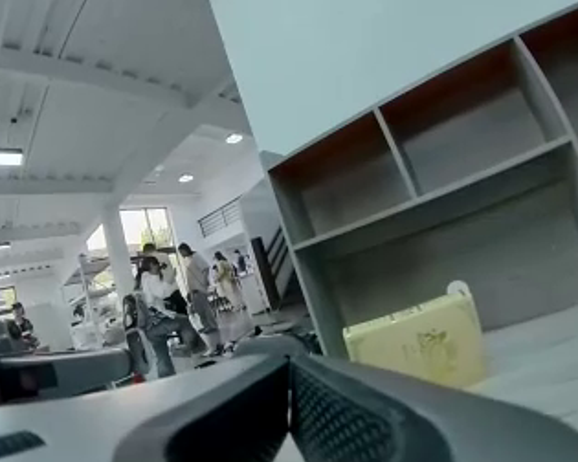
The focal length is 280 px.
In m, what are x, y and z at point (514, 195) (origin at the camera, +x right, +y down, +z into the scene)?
(0.475, -0.072, 0.487)

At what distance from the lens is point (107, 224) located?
364.2cm

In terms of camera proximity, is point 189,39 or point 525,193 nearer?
point 525,193

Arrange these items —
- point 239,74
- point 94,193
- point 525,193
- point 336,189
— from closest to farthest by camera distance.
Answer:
point 525,193
point 336,189
point 239,74
point 94,193

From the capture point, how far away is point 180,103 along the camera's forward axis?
7.756 ft

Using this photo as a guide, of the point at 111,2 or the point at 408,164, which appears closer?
the point at 408,164

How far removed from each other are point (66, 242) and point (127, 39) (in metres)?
4.208

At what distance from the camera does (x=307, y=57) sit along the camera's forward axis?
0.731 metres

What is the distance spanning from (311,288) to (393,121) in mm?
443

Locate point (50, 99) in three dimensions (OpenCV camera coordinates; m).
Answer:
(-2.050, -1.109, 1.798)

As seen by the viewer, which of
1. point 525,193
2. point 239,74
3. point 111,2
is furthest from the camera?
point 111,2

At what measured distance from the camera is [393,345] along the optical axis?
16.39 inches

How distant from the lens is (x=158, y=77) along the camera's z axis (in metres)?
2.121

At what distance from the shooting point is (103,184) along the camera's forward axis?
350.9 cm

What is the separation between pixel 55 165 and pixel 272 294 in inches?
136.75

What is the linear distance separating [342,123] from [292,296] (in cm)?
401.9

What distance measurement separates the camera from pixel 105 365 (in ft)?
0.589

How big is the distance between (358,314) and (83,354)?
2.164 feet

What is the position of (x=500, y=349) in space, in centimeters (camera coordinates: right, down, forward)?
(40.4, 23.0, 43.7)

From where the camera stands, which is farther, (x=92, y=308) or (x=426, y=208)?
(x=92, y=308)

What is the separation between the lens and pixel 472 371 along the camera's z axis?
1.245 ft

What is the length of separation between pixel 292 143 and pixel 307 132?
5.6cm

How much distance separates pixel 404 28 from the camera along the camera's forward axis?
22.53 inches
